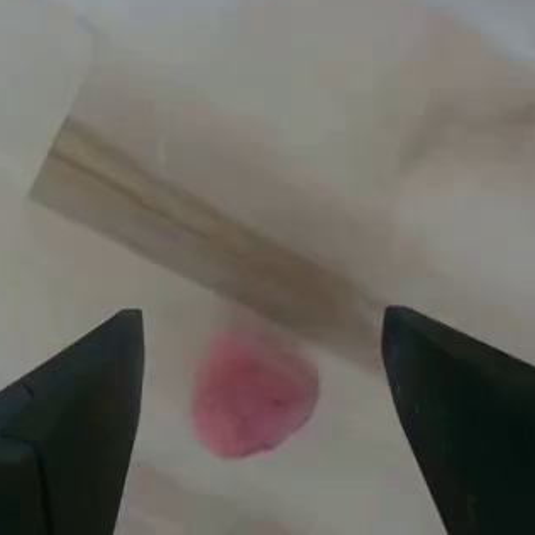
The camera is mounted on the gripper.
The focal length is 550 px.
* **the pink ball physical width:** 3.2 cm
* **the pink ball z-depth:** 15.0 cm
